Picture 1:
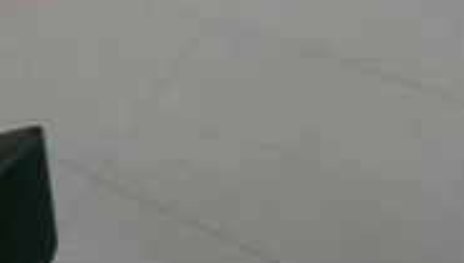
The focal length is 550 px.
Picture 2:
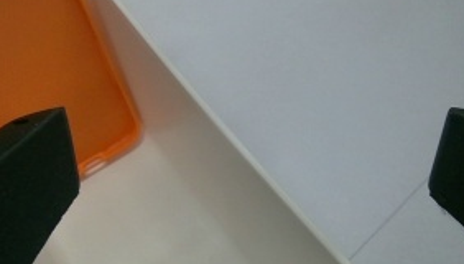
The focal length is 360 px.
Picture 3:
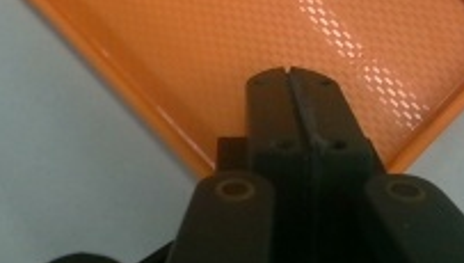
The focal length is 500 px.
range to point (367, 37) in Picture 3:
11.3 cm.
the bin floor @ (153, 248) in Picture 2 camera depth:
20.5 cm.
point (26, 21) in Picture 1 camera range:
27.9 cm.
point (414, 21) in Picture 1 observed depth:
24.6 cm.
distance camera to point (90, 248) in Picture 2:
20.1 cm.
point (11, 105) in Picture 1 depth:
25.3 cm.
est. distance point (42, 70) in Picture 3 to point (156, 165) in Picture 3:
3.8 cm.
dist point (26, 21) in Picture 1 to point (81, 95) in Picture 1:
5.9 cm.
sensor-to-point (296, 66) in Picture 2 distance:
29.2 cm.
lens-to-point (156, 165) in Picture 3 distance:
11.8 cm.
